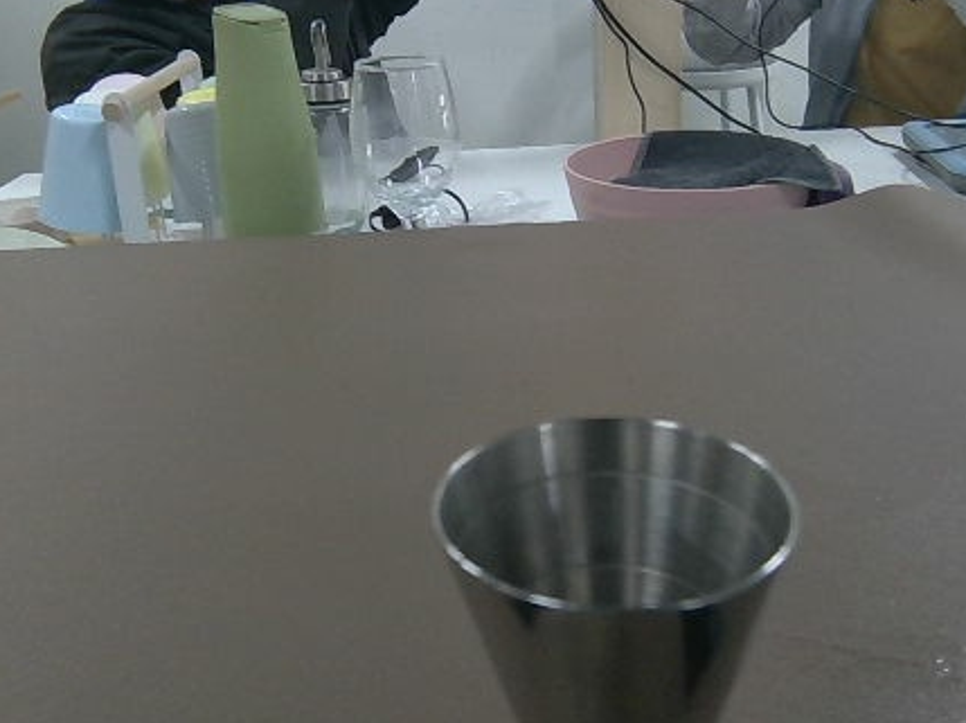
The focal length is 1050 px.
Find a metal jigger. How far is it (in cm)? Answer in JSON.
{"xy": [615, 546], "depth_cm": 15.9}
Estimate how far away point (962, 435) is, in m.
0.38
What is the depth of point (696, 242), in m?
0.61
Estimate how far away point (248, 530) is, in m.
0.35
